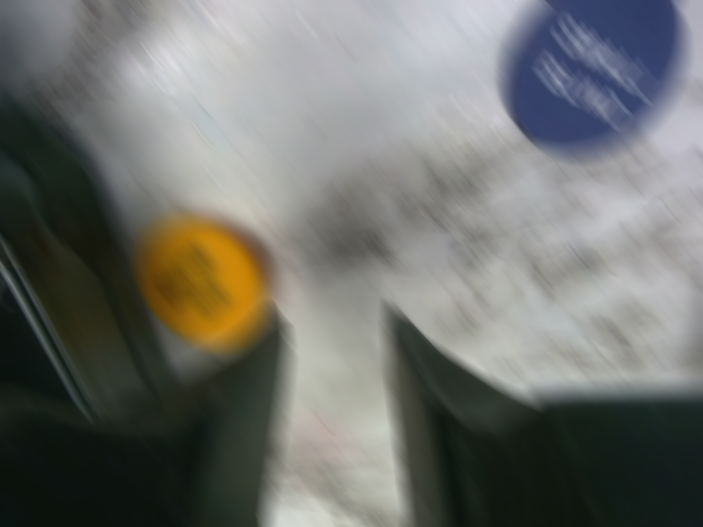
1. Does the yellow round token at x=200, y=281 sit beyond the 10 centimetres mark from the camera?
Yes
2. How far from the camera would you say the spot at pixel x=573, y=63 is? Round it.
12 centimetres
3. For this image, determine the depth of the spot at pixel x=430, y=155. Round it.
14 centimetres
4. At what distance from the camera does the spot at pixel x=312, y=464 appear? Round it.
23 centimetres
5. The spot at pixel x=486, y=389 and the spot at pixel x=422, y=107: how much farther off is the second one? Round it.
5 centimetres
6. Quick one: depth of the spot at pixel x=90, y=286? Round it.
13 centimetres
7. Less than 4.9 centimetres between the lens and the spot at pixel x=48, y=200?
No
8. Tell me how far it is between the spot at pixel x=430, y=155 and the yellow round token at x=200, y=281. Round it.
9 centimetres
